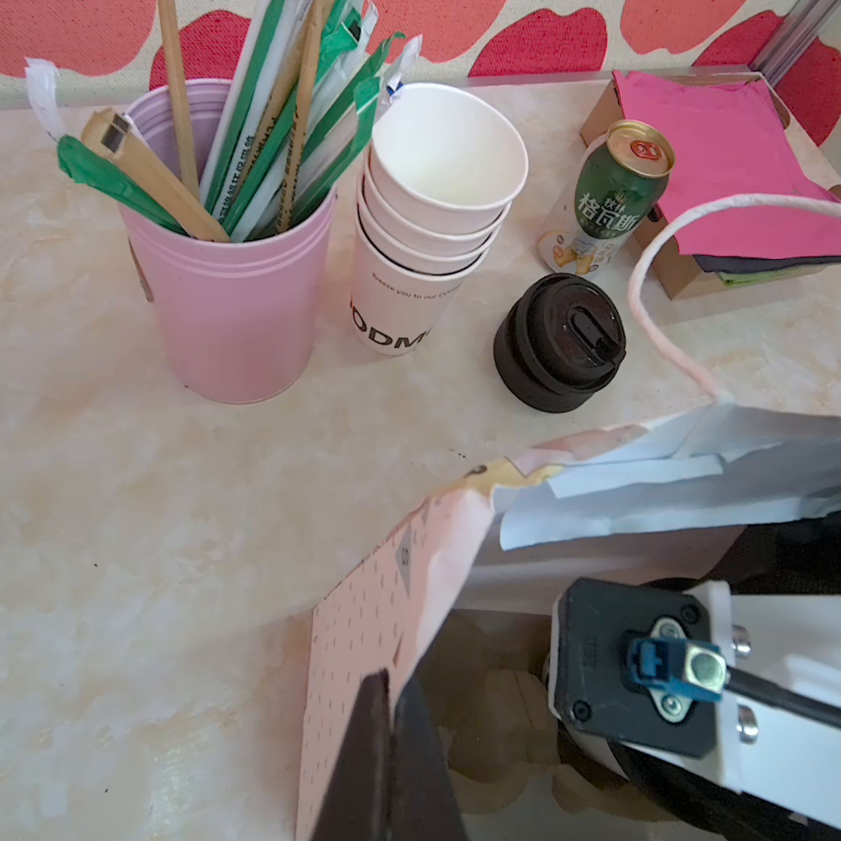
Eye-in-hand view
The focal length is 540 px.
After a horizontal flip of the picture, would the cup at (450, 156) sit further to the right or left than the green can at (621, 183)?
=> right
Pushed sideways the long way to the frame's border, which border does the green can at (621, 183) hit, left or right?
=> left
